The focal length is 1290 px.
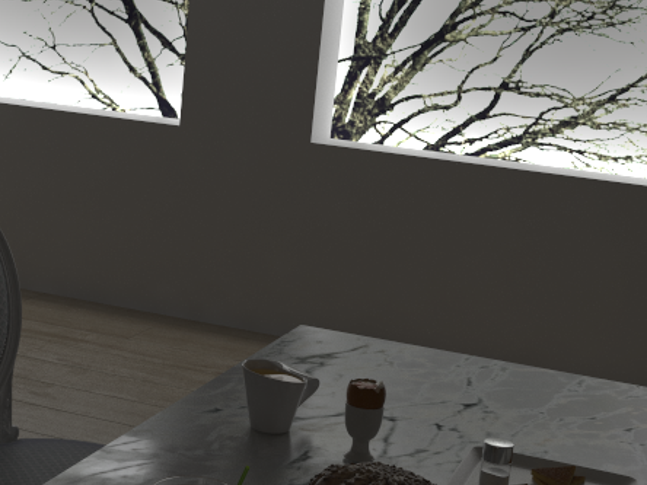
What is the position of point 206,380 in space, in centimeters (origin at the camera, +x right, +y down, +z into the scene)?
(-36, 42, 391)

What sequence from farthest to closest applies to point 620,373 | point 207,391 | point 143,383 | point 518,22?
point 518,22 > point 620,373 > point 143,383 > point 207,391

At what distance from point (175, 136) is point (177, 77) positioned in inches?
19.1

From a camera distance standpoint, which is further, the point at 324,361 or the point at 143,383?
the point at 143,383

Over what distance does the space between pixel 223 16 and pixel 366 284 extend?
3.44 feet

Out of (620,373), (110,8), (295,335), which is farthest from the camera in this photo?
(110,8)

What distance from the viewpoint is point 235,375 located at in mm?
1955

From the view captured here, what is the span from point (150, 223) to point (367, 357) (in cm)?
262

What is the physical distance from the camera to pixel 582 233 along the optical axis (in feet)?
13.7

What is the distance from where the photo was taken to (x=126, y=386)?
3766 mm

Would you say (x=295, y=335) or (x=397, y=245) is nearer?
(x=295, y=335)

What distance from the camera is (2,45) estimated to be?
5191 millimetres

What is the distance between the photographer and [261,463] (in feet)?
5.22

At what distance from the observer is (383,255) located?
4.40 metres

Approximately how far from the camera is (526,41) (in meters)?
4.56

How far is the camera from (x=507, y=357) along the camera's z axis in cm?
432

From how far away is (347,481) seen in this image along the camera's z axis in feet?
4.24

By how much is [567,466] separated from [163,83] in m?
3.59

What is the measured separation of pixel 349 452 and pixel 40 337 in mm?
2728

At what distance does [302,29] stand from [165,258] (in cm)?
97

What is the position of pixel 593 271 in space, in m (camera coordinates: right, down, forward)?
(0.86, 0.09, 4.20)

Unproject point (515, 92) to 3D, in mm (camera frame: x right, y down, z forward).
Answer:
(673, -530, 4597)
